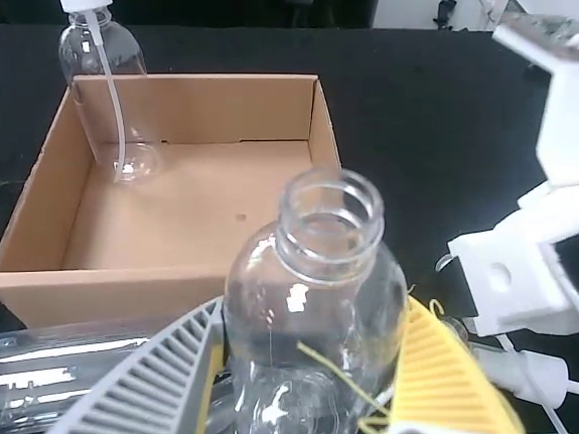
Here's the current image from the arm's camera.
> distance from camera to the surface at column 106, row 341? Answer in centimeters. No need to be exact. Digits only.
21
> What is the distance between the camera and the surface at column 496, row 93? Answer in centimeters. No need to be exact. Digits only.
39
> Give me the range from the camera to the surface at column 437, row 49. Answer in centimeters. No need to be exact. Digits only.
43
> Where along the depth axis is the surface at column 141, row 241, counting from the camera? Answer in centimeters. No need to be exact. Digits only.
27
